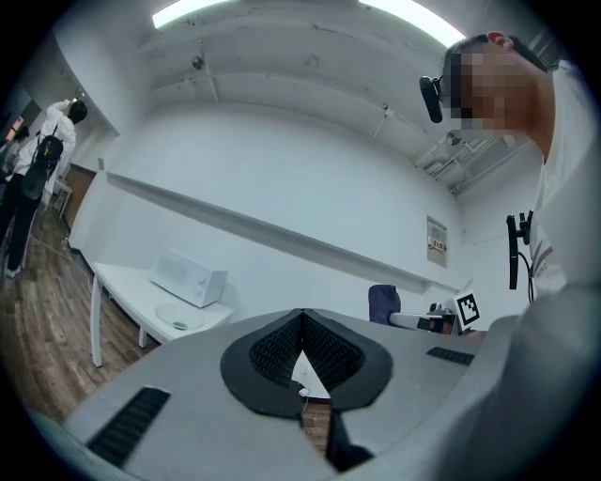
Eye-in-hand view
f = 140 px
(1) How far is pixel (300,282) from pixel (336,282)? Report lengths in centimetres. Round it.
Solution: 33
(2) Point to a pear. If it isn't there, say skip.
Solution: skip
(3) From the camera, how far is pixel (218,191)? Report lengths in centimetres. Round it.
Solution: 112
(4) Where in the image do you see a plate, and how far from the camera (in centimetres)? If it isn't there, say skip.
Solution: (181,318), 51 centimeters
